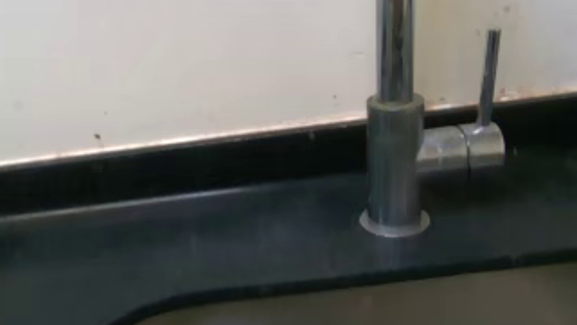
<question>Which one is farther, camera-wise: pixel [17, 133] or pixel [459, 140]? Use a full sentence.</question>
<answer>Of the pair pixel [17, 133] and pixel [459, 140], the one farther out is pixel [17, 133].</answer>
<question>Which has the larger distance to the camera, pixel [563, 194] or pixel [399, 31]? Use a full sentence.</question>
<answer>Depth comparison of pixel [563, 194] and pixel [399, 31]: the farther is pixel [563, 194].</answer>
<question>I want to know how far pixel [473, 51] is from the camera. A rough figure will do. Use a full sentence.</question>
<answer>The distance between the lens and pixel [473, 51] is 51 centimeters.</answer>
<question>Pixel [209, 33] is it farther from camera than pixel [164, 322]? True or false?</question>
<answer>True</answer>
